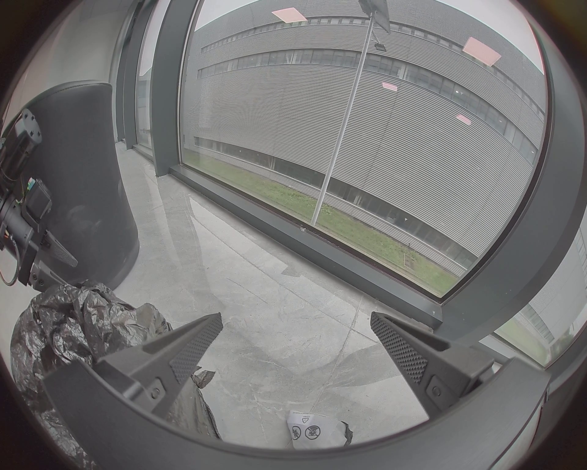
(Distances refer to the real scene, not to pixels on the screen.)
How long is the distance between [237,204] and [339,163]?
14.47 inches

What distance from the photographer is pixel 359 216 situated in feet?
1.34

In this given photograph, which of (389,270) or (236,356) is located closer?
(236,356)

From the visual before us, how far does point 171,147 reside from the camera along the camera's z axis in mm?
687

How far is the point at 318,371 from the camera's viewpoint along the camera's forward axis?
0.24 m

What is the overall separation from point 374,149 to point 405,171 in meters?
0.09

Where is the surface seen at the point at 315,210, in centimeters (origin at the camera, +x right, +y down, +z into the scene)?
(6.6, -7.6, 47.4)

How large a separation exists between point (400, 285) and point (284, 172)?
48.0cm

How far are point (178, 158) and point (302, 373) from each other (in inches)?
44.08

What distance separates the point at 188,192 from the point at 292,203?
503 mm

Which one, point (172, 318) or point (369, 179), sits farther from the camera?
point (369, 179)

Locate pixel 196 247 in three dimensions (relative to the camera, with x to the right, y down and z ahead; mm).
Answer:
(-276, 33, 410)

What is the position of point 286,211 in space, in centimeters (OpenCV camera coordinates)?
(-2.2, -8.3, 53.1)

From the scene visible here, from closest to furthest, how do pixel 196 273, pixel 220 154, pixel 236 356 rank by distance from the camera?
pixel 236 356 < pixel 196 273 < pixel 220 154

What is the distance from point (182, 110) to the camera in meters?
0.60

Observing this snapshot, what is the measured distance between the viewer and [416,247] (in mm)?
351

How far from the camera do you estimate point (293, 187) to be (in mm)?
478

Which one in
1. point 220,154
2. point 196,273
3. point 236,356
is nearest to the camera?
point 236,356

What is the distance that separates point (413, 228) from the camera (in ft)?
1.11

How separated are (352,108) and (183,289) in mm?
573

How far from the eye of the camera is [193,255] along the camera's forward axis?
0.39 m

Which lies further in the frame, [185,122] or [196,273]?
[185,122]

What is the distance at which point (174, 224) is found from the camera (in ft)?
1.51
